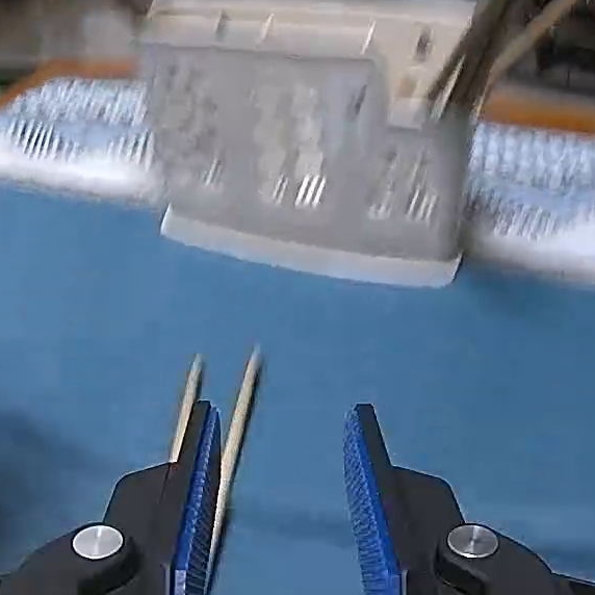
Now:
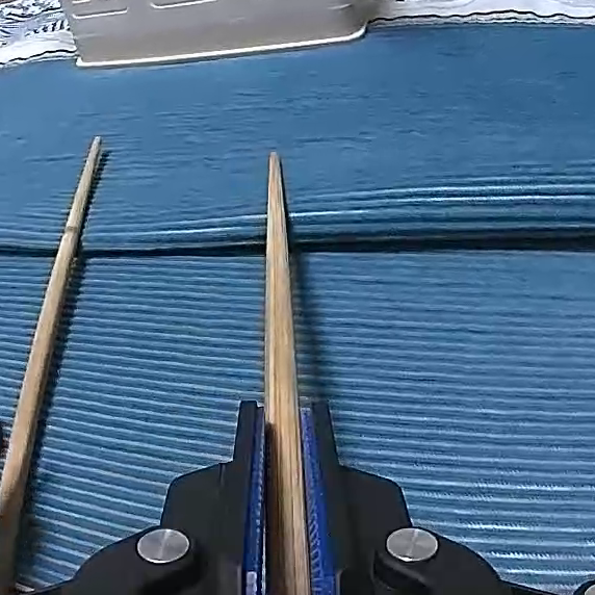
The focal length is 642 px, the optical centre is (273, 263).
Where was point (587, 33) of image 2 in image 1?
out of view
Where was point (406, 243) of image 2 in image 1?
hidden
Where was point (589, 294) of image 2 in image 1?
out of view
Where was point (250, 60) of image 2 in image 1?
[343, 284]
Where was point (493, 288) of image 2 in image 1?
out of view
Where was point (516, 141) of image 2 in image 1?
[578, 462]
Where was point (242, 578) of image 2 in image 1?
on the gripper
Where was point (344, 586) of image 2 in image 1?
on the gripper
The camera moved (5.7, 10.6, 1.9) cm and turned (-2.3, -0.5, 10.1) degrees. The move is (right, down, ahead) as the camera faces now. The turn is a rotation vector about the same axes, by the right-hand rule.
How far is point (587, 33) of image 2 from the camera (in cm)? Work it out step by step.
In image 1: out of view, so can't triangulate
Estimated depth ≈ 31.2 cm
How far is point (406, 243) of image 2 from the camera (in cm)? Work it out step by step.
In image 1: hidden, so can't triangulate
Estimated depth ≈ 23.1 cm
